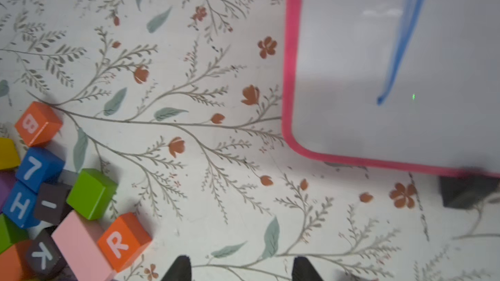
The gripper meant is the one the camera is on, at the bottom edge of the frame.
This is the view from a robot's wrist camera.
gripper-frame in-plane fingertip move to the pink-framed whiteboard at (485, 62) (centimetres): 9.6 right / 7.3 up
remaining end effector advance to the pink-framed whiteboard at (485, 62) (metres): 0.032
